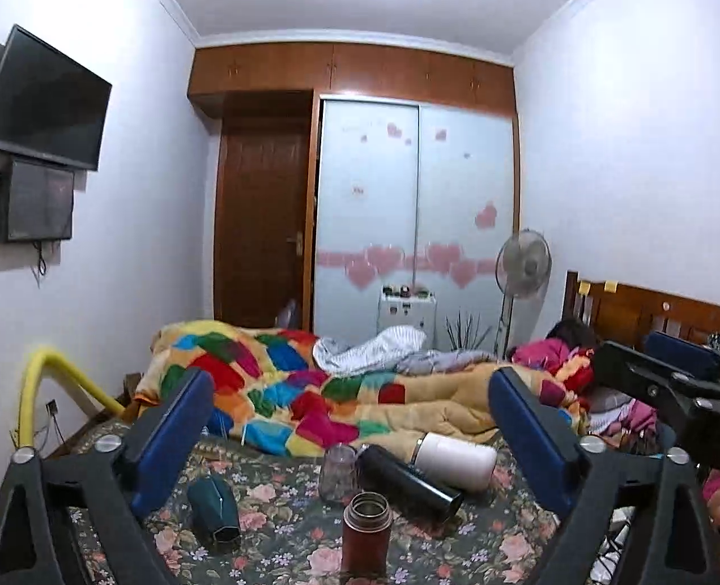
Estimate how far from the lens the teal cup @ (x=213, y=512) is.
=> roughly 15.2 inches
Estimate how far from the lens the floral cloth @ (x=293, y=559) is.
=> roughly 14.6 inches
Estimate how far from the lens the white cup @ (x=455, y=461) is.
=> roughly 20.3 inches
